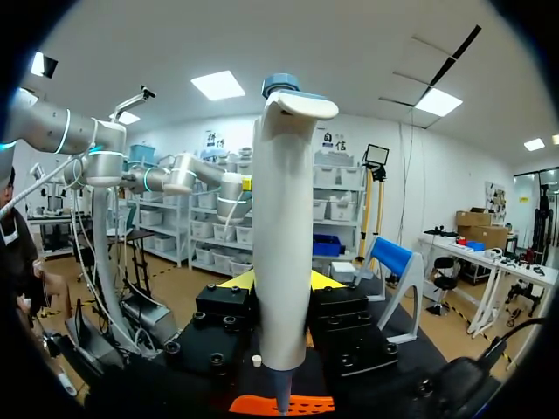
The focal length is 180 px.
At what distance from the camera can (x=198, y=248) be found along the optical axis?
2606 mm

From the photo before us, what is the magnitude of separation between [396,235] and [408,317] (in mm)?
2446

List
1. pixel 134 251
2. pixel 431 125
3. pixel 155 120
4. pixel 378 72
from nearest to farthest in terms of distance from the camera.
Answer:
pixel 134 251
pixel 378 72
pixel 431 125
pixel 155 120

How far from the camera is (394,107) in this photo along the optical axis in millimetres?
2108

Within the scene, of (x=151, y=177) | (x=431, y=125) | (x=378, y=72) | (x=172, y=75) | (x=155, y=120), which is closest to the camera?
(x=151, y=177)

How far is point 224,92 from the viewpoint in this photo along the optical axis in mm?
2173

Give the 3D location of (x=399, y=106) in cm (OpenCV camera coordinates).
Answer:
(171.1, -142.9, 204.0)

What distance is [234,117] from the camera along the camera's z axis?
9.596ft

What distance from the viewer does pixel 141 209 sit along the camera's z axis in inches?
116.56

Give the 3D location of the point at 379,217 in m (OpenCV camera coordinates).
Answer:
(1.230, 0.177, 2.131)

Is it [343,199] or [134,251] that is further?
[343,199]

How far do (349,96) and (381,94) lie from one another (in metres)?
0.45

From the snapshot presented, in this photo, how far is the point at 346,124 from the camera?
262.8 cm

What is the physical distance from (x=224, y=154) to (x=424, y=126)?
3374mm

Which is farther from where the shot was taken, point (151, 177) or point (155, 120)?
point (155, 120)

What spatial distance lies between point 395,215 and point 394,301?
261.5 cm

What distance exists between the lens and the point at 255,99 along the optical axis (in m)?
2.43

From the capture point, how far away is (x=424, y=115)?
2039 mm

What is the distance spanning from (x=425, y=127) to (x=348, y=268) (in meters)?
3.18

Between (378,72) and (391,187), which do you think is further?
(391,187)

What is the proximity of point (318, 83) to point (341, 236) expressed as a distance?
7.039 ft

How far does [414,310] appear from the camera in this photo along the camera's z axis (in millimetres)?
333

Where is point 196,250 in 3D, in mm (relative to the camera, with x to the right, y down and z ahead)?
(-1293, 704, 2483)
